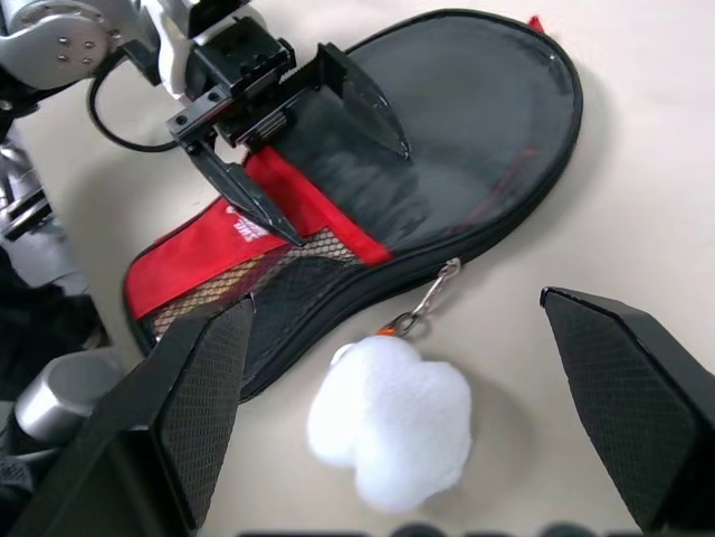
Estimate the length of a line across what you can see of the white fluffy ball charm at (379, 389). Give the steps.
Real size ≈ 6.7 cm
Edge pixels: (316, 395), (466, 382)
Apparent size = √((466 - 316)² + (395 - 382)²) = 151 px
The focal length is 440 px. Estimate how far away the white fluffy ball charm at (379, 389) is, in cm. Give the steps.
Distance from the camera = focal length × real size / apparent size = 440 × 6.7 / 151 = 19.5 cm
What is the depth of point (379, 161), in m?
0.246
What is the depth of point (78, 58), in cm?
25.6
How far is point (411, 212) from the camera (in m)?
0.222
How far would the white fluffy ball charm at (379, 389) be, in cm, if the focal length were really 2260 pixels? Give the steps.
Distance from the camera = focal length × real size / apparent size = 2260 × 6.7 / 151 = 100.3 cm
